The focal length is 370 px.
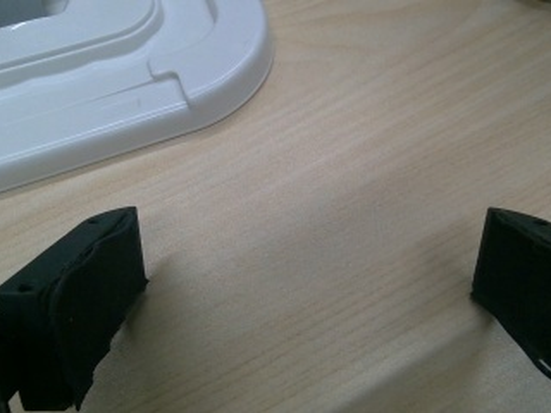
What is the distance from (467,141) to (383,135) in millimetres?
27

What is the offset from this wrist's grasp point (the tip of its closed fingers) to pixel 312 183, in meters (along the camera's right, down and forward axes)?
(0.001, -0.013, 0.001)

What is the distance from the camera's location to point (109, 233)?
7.6 cm

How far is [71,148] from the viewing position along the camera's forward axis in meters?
0.11

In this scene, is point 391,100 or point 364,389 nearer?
point 364,389

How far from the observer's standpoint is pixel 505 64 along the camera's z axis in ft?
0.45

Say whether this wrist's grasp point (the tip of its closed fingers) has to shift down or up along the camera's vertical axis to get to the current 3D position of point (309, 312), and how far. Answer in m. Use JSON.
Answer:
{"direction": "down", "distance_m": 0.021}

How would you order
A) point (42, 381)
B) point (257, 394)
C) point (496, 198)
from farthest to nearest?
point (496, 198) → point (257, 394) → point (42, 381)

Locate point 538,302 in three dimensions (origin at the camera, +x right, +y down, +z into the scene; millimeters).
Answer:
(51, 19, 72)

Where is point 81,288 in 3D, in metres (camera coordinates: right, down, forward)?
(-0.034, 0.015, 0.066)

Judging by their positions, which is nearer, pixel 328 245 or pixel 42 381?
pixel 42 381

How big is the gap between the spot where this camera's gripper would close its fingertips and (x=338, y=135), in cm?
3.3

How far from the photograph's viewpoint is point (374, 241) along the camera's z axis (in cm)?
10.5

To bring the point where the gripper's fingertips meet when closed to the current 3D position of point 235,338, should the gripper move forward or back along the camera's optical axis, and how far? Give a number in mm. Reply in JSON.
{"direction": "back", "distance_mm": 19}

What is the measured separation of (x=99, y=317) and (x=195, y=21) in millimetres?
111

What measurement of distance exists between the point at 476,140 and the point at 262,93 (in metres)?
0.07

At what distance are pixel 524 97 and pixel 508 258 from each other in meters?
0.08

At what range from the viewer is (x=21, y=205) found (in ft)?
0.36

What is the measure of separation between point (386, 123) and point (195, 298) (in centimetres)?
8.2

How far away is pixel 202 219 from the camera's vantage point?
0.11m

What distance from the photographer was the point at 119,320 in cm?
7.8

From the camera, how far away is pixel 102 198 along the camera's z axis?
0.367 feet

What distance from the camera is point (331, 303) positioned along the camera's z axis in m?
0.10

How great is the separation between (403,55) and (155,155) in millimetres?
97

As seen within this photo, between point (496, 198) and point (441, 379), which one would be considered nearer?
point (441, 379)

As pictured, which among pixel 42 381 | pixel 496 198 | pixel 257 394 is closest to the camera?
pixel 42 381

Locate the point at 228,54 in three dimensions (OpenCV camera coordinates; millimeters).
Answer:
(-15, -50, 121)
